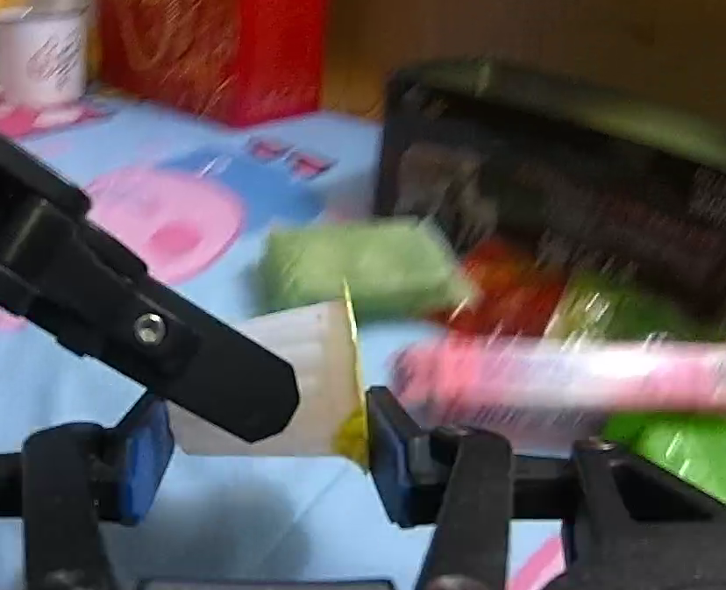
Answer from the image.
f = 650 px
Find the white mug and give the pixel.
(x=36, y=56)
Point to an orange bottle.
This photo doesn't show any orange bottle.
